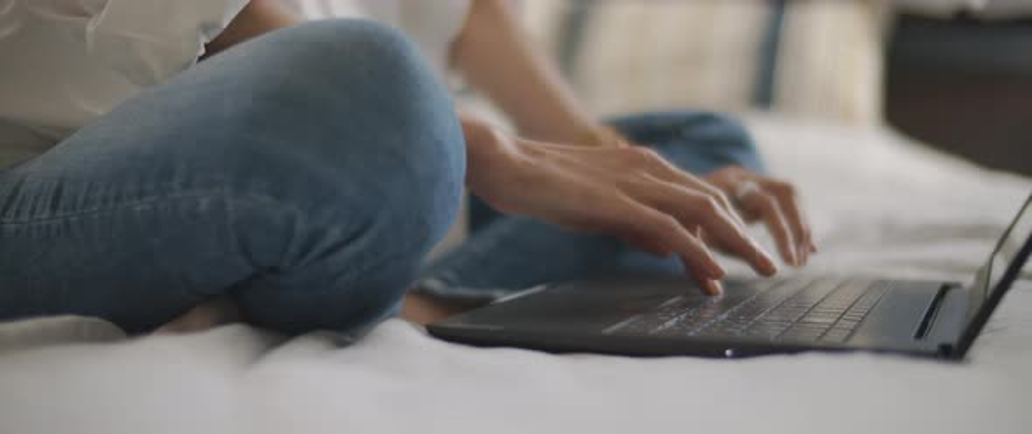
Question: the depth at the laptop keyboard? Tell me briefly.
Answer: It's about 720 mm away.

Question: Along the viewing direction, how far away is the spot at pixel (509, 161)? Tell me briefly.
Answer: 765 mm.

Question: How far does the camera sit from the spot at pixel (121, 48)? Tell me briefly.
Answer: The depth is 740 mm.

Question: Estimate depth: the spot at pixel (44, 6). Tell me briefly.
Answer: Roughly 742 mm.

Question: Measure the spot at pixel (44, 6) to the laptop keyboard located at (767, 314), straight line. Tell me briefly.
Answer: Roughly 370 mm in a straight line.

